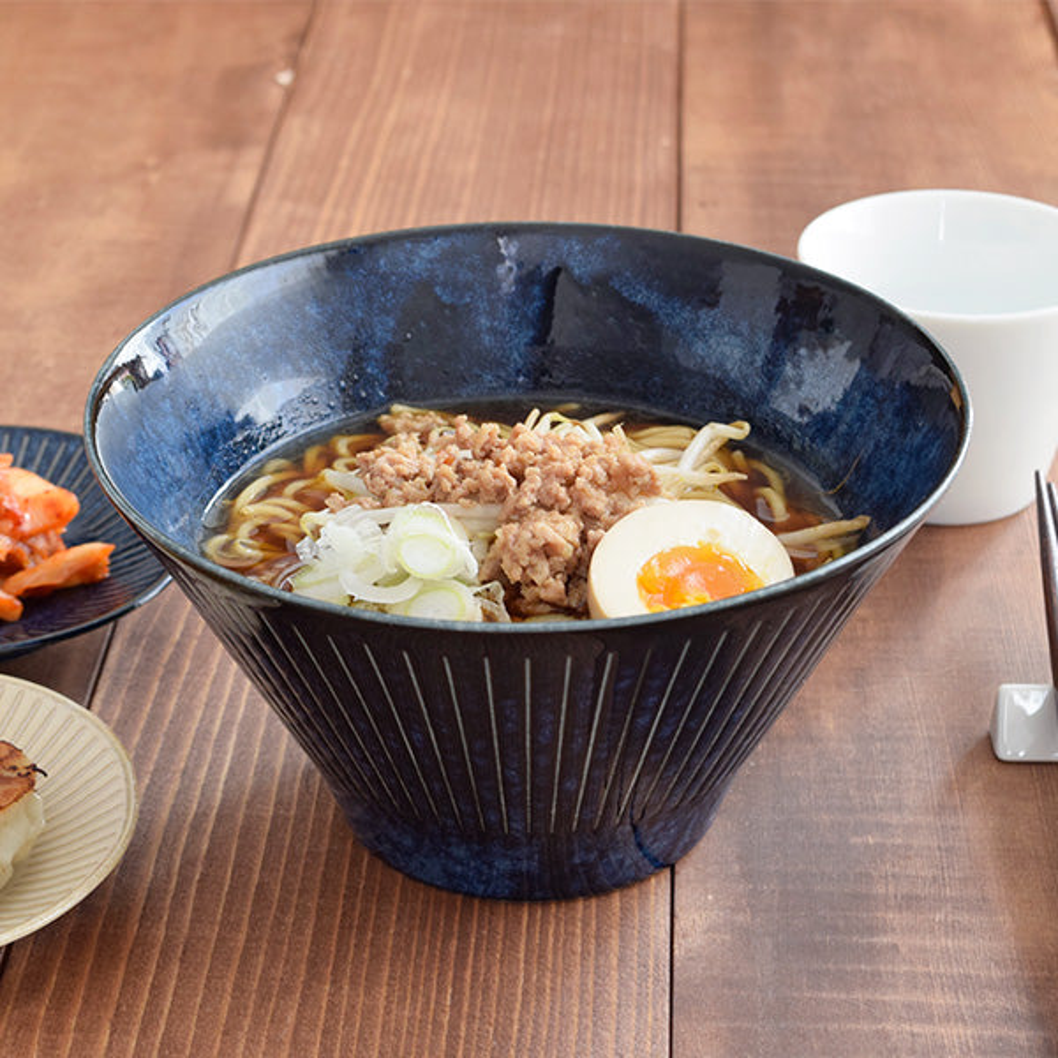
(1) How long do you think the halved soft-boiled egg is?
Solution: 4.8 cm
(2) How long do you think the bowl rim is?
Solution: 19.2 cm
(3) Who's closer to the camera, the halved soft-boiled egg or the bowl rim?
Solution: The bowl rim
